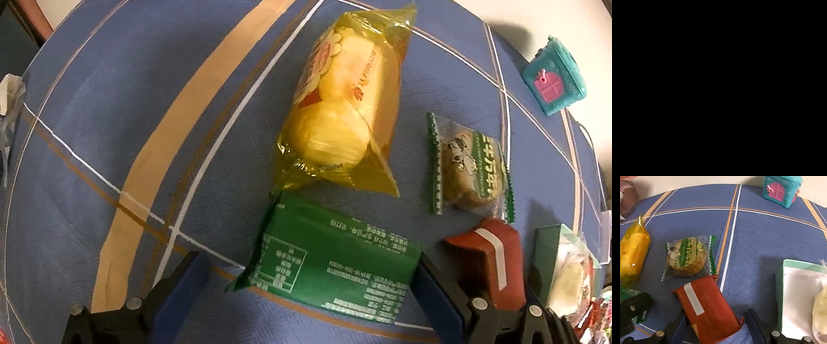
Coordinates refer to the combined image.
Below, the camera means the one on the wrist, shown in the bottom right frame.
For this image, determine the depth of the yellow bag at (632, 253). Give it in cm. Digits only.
12.6
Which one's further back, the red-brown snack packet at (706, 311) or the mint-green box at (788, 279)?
mint-green box
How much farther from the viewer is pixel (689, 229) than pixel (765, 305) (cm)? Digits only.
7.0
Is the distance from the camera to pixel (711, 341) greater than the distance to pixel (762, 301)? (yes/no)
No.
